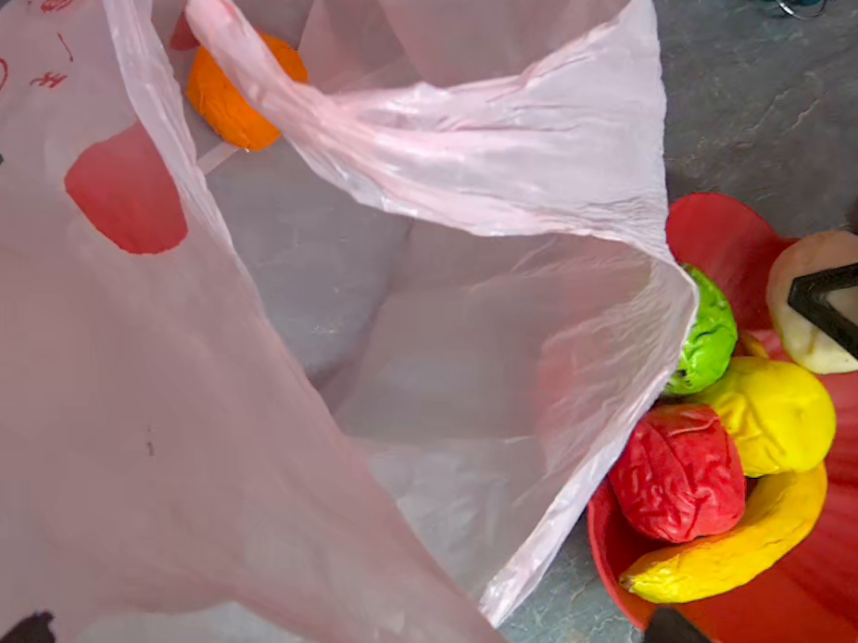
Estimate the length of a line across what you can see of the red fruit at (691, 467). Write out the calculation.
Real span ≈ 6.5 cm
Edge pixels: (612, 493), (737, 453)
Span in the image = √((737 − 612)² + (493 − 453)²) = 131 px
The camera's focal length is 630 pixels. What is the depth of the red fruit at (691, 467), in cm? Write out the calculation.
Depth = focal length × real span ÷ span in the image = 630 × 6.5 ÷ 131 = 31.3 cm
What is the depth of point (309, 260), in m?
0.376
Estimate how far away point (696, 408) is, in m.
0.339
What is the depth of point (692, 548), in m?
0.323
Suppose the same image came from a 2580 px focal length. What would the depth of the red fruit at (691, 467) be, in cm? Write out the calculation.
Depth = focal length × real span ÷ span in the image = 2580 × 6.5 ÷ 131 = 128.0 cm
